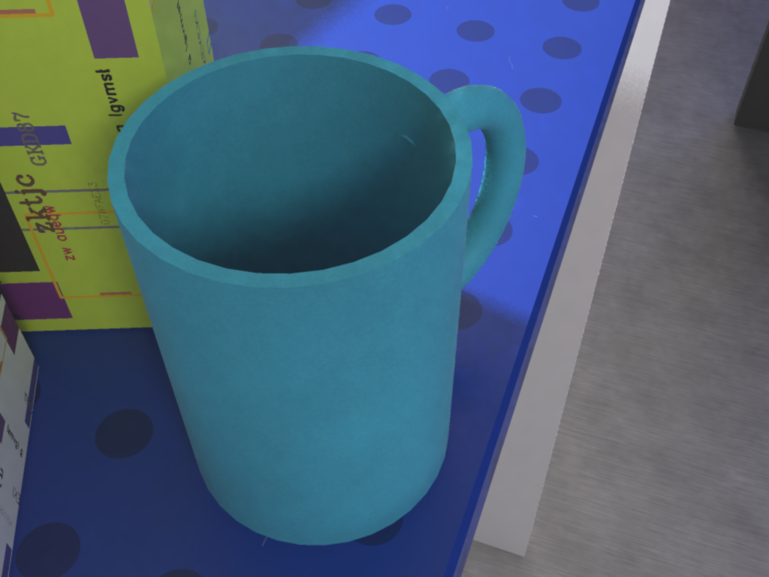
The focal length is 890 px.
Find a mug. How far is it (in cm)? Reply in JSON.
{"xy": [332, 349], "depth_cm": 15.6}
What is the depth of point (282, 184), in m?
0.210
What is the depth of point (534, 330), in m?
0.263
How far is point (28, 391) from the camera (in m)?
0.237
